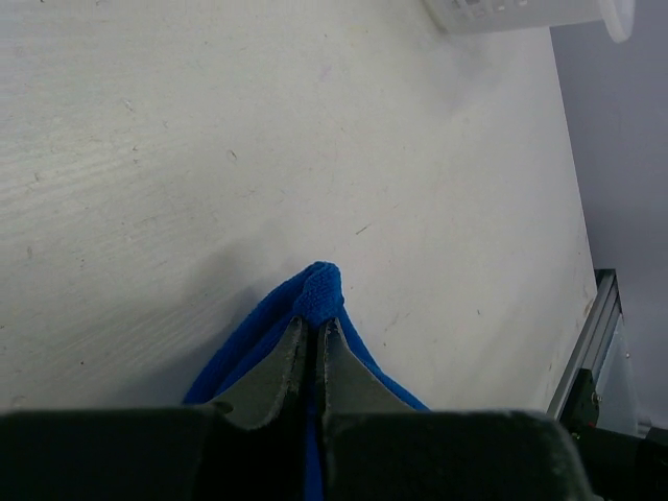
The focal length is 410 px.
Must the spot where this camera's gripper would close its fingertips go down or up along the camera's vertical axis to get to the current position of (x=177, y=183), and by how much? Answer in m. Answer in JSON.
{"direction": "up", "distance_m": 0.051}

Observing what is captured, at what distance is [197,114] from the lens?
157 millimetres

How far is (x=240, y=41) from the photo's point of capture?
6.73 inches

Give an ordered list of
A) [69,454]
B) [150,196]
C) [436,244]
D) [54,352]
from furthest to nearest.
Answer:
1. [436,244]
2. [150,196]
3. [54,352]
4. [69,454]

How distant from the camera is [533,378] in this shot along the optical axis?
385 millimetres

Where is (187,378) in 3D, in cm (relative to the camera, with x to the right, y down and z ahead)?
(-5.7, 4.6, 15.0)

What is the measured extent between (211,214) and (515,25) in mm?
226

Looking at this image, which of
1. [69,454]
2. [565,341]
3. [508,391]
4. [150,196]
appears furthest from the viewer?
[565,341]

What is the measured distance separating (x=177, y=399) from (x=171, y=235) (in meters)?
0.06

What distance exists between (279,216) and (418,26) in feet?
0.58

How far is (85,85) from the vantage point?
0.13m

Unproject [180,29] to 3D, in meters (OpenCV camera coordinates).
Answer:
(-0.061, -0.085, 0.153)

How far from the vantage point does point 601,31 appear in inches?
18.44

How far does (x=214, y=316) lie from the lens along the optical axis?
159 mm

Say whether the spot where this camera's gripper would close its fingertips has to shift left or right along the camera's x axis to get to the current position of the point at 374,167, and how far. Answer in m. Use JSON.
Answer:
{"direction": "right", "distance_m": 0.027}

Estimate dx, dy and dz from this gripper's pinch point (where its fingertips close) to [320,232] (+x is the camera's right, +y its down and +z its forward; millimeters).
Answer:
(-2, -35, 51)

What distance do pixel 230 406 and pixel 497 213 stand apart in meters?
0.31

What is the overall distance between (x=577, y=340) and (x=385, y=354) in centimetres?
37.5

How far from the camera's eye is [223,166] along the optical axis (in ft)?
0.54

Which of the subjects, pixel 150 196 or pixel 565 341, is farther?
pixel 565 341

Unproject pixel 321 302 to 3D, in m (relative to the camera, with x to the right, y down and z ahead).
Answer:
(-0.006, 0.016, 0.139)

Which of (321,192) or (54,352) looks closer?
(54,352)

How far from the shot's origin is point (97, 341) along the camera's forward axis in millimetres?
130

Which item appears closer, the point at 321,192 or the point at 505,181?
the point at 321,192

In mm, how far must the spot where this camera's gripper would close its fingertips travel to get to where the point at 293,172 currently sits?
75

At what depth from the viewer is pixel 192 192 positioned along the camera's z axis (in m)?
0.15

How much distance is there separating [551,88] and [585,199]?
192 mm
